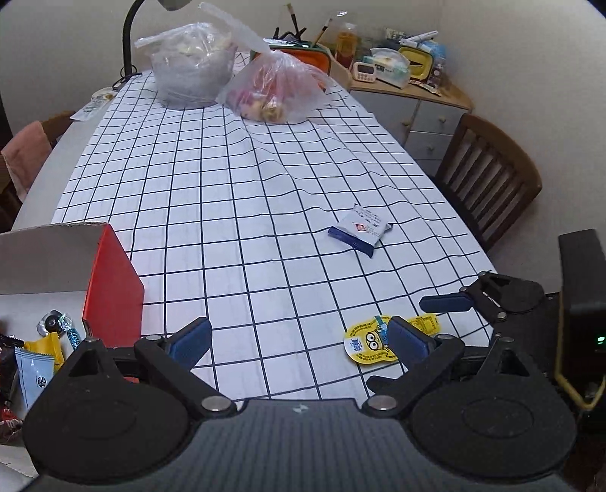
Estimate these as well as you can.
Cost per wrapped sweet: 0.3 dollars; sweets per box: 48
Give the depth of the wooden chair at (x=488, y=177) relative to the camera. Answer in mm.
882
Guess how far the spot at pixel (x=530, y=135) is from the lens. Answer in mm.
664
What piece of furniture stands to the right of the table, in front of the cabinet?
A wooden chair
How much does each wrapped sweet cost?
Each wrapped sweet costs 0.3 dollars.
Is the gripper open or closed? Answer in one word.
Open
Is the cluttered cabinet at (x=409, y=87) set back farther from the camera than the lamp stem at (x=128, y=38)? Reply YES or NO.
YES.
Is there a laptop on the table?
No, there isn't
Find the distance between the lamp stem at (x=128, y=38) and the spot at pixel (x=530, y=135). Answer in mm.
1298
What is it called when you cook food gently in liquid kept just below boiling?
Simmering
